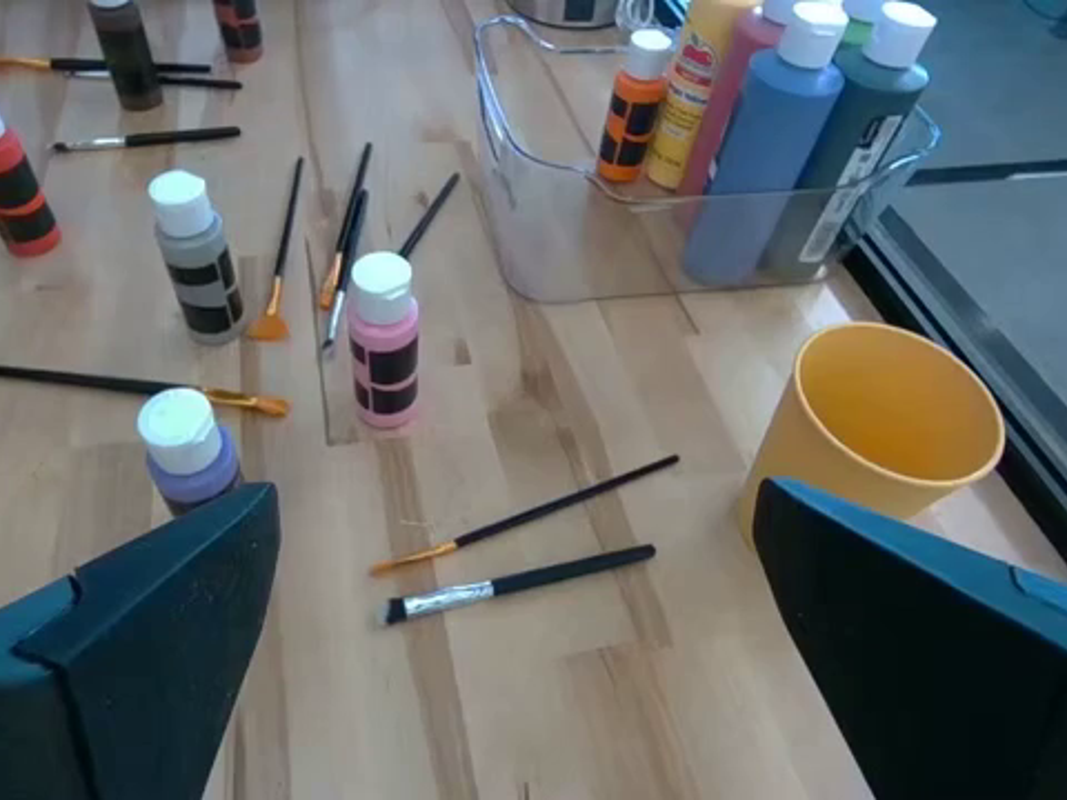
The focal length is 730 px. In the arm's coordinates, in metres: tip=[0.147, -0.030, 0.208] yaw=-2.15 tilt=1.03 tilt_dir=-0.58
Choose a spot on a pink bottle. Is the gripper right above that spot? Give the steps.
Pink bottle: pixel (385, 303)
Going straight down, the gripper lands at: (482, 793)
Gap right in the image: about -0.045 m
Gap up in the image: about 0.175 m
Image right, in the arm's axes = (cos(yaw), sin(yaw)) = (cos(-2.15), sin(-2.15)) = (-0.547, -0.837)
Image up, in the arm's axes = (-sin(yaw), cos(yaw)) = (0.837, -0.547)
Move = gap right * image right + gap up * image up = -0.045 * (-0.547, -0.837) + 0.175 * (0.837, -0.547) = (0.171, -0.058) m
Goal = tip + move = (0.147, -0.030) + (0.171, -0.058) = (0.318, -0.088) m
Distance to move = sqrt(0.171^2 + (-0.058)^2) = 0.181 m
Lined up (within 0.02 m)? 0.181 >= 0.02, so no
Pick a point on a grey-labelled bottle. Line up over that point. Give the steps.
Grey-labelled bottle: pixel (187, 218)
Going straight down, the gripper lands at: (482, 793)
Gap right in the image: about -0.146 m
Gap up in the image: about 0.231 m
Image right, in the arm's axes = (cos(yaw), sin(yaw)) = (cos(-2.15), sin(-2.15)) = (-0.547, -0.837)
Image up, in the arm's axes = (-sin(yaw), cos(yaw)) = (0.837, -0.547)
Move = gap right * image right + gap up * image up = -0.146 * (-0.547, -0.837) + 0.231 * (0.837, -0.547) = (0.273, -0.004) m
Goal = tip + move = (0.147, -0.030) + (0.273, -0.004) = (0.420, -0.034) m
Distance to move = sqrt(0.273^2 + (-0.004)^2) = 0.273 m
Lined up to begin with (within 0.02 m)? 0.273 >= 0.02, so no
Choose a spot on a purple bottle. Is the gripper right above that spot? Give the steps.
Purple bottle: pixel (192, 458)
Going straight down, the gripper lands at: (482, 793)
Gap right in the image: about -0.111 m
Gap up in the image: about 0.093 m
Image right, in the arm's axes = (cos(yaw), sin(yaw)) = (cos(-2.15), sin(-2.15)) = (-0.547, -0.837)
Image up, in the arm's axes = (-sin(yaw), cos(yaw)) = (0.837, -0.547)
Move = gap right * image right + gap up * image up = -0.111 * (-0.547, -0.837) + 0.093 * (0.837, -0.547) = (0.139, 0.042) m
Goal = tip + move = (0.147, -0.030) + (0.139, 0.042) = (0.286, 0.012) m
Distance to move = sqrt(0.139^2 + 0.042^2) = 0.145 m
Lined up (within 0.02 m)? 0.145 >= 0.02, so no
